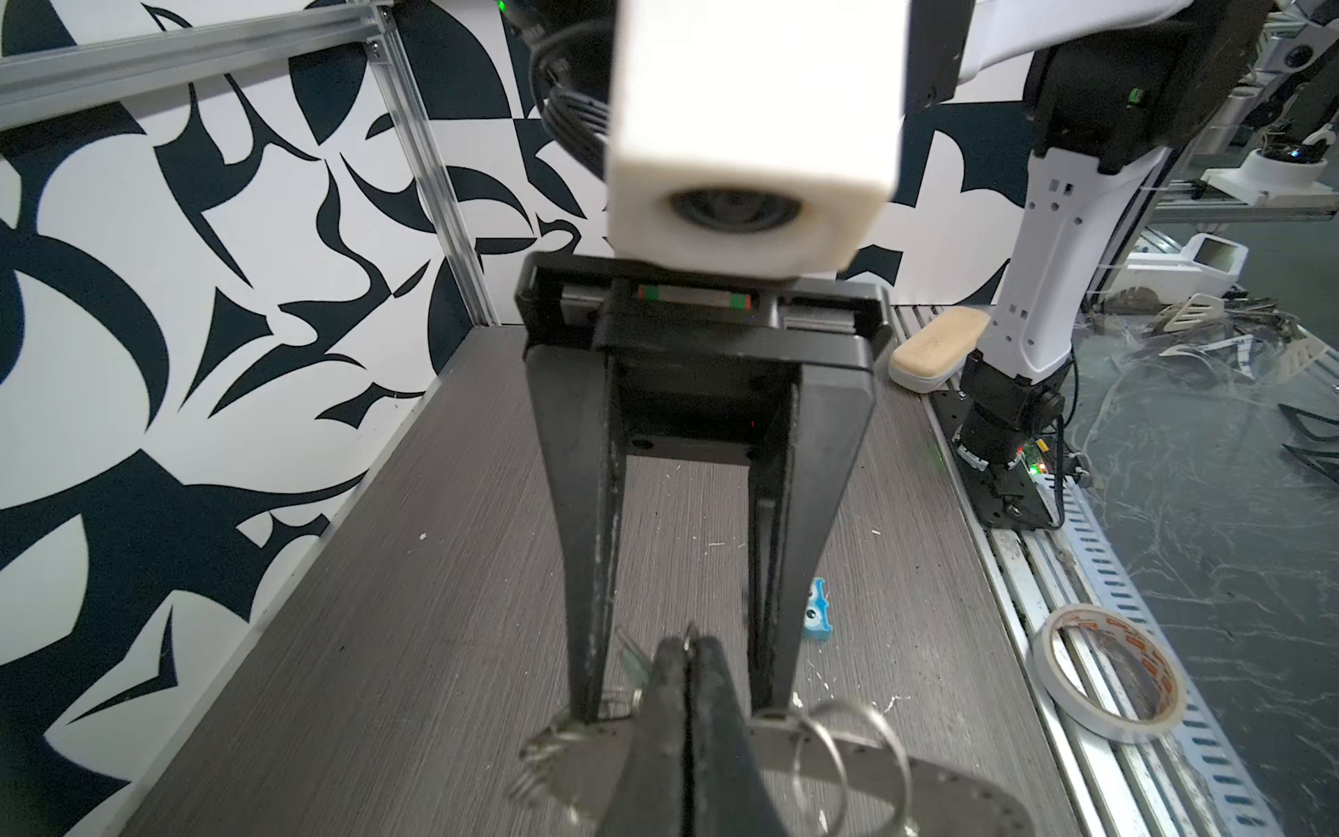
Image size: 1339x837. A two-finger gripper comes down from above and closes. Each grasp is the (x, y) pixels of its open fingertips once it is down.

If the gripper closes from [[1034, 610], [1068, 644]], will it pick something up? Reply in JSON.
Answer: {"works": true}

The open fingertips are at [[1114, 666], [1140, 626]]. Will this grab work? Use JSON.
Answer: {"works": true}

